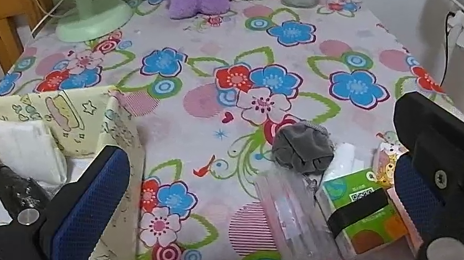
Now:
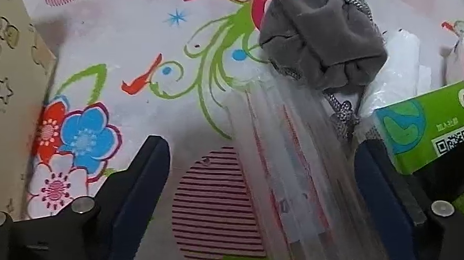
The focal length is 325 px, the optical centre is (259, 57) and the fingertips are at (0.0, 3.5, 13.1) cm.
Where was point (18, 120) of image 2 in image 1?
[136, 189]
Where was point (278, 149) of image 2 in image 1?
[281, 201]
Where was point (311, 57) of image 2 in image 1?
[297, 157]
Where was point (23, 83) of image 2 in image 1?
[136, 168]
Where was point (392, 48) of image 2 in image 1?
[337, 152]
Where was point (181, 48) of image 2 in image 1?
[225, 152]
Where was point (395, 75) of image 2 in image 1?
[339, 166]
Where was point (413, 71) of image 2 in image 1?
[350, 163]
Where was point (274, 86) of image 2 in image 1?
[278, 172]
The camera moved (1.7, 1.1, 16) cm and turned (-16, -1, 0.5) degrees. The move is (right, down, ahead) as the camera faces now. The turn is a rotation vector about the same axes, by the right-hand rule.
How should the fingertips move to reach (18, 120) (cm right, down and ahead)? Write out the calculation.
Match in image 1: (136, 189)
Lens distortion: too large to triangulate
Estimated depth: about 13.0 cm
Right of the camera: about -12.4 cm
Down from the camera: about 3.3 cm
From the fingertips = (right, down, depth) - fingertips = (-12.4, 3.3, 13.0) - (0.0, 3.5, 13.1) = (-12.4, -0.2, -0.1) cm
If I closed now, would that point be between the fingertips? no
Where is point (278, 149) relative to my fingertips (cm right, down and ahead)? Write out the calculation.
Match in image 1: (281, 201)
Lens distortion: too large to triangulate
Estimated depth: about 13.5 cm
Right of the camera: about 0.8 cm
Down from the camera: about 4.0 cm
From the fingertips = (right, down, depth) - fingertips = (0.8, 4.0, 13.5) - (0.0, 3.5, 13.1) = (0.8, 0.5, 0.4) cm
If I closed now, would that point be between the fingertips? yes
